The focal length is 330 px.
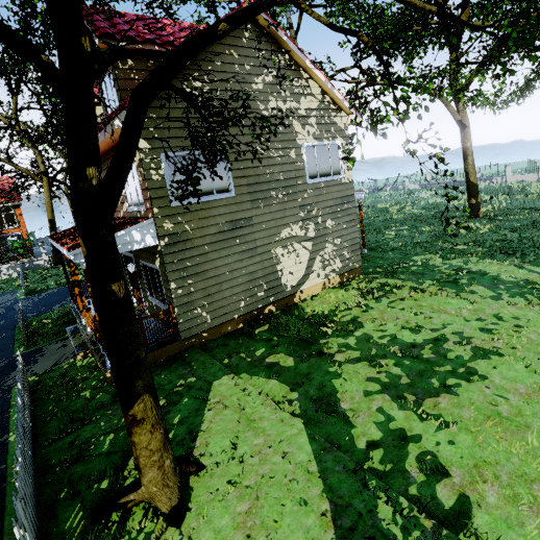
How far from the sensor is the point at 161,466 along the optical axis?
16.4ft

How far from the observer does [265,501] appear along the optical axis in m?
4.92

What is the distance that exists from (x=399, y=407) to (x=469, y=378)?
1.66 m

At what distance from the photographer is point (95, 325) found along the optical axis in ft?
31.3

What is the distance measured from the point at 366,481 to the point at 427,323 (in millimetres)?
5295

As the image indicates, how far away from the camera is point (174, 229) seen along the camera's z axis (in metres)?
9.16

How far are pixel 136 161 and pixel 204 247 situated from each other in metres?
2.92

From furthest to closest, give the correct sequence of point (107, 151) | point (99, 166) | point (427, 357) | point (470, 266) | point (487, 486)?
point (470, 266) > point (107, 151) > point (427, 357) > point (487, 486) > point (99, 166)

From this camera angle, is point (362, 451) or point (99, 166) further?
point (362, 451)

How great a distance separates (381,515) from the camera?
442 centimetres

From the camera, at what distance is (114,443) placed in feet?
21.9

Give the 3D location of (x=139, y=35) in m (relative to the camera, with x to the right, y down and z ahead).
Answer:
(-3.37, -6.06, 8.37)

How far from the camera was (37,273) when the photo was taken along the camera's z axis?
86.9 feet

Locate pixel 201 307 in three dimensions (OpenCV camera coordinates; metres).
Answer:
(-1.98, 1.05, 9.95)

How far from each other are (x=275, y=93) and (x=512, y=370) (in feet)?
32.2

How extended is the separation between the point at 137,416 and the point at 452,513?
425 centimetres

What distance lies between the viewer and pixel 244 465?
5.59 m

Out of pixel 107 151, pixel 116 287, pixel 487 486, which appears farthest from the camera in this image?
pixel 107 151

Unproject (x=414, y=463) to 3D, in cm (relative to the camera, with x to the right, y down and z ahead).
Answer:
(216, 286, 508)

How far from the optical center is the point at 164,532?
4.78 meters

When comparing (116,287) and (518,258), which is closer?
(116,287)

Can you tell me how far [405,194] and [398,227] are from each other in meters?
21.6

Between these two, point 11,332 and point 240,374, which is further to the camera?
point 11,332
